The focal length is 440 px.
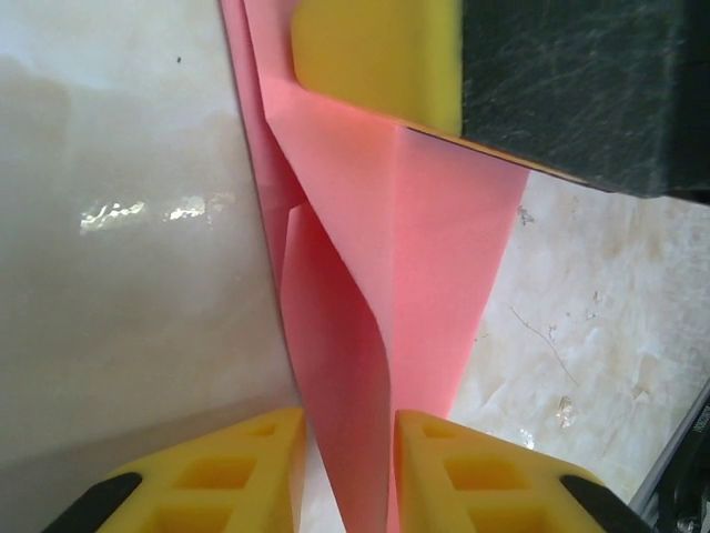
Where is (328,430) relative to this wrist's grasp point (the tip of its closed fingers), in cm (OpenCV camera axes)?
(-0.5, 0.3, 0.8)

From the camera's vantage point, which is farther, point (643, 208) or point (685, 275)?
point (685, 275)

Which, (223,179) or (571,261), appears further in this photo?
(571,261)

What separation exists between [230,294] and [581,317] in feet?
0.57

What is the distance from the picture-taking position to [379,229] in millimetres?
106

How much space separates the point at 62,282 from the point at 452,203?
0.317ft

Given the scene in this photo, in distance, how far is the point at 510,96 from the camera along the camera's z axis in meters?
0.06

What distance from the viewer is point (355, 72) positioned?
0.07 m

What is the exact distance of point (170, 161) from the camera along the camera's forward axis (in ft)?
0.27

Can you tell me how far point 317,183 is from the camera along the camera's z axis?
3.75 inches

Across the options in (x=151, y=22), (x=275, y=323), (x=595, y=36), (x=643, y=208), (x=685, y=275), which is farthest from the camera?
(x=685, y=275)

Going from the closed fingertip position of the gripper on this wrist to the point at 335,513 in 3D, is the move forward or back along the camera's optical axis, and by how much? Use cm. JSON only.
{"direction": "forward", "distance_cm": 2.2}

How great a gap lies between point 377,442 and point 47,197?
82mm

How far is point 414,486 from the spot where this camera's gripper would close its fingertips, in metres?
0.03

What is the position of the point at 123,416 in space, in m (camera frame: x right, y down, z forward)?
(-0.041, 0.027, 0.080)

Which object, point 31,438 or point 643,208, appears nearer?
point 31,438

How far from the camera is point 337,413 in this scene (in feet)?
0.34

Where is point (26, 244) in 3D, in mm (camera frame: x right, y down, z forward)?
(-51, -4, 68)

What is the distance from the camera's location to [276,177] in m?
0.09

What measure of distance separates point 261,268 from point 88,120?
41 mm

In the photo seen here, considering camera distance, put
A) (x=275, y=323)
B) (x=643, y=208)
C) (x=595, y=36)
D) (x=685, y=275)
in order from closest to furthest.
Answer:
(x=595, y=36)
(x=275, y=323)
(x=643, y=208)
(x=685, y=275)

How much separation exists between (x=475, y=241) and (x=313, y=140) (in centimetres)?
6.4

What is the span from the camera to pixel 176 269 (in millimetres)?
84

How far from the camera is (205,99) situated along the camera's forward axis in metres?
0.08

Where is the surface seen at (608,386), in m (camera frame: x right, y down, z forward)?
(0.139, 0.062, 0.230)

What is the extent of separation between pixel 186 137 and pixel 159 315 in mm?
34

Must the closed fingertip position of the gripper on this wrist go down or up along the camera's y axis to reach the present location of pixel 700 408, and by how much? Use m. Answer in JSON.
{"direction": "down", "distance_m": 0.079}
